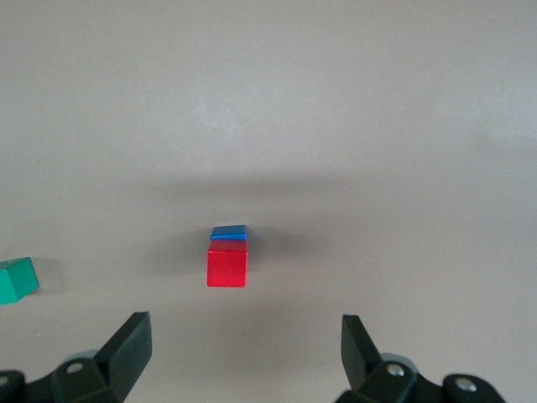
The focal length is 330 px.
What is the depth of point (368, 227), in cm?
51.2
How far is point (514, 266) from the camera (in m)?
0.546
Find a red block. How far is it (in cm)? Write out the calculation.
Position in the image: (226, 264)
Edge pixels: (227, 240), (227, 286)
Size in pixels = 286 − 240 = 46 px
Real size ≈ 6.0 cm
Distance = focal length × real size ÷ size in pixels = 330 × 6.0 ÷ 46 = 43.0 cm
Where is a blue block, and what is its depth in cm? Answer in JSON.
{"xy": [228, 232], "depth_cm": 46.2}
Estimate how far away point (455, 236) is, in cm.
52.7
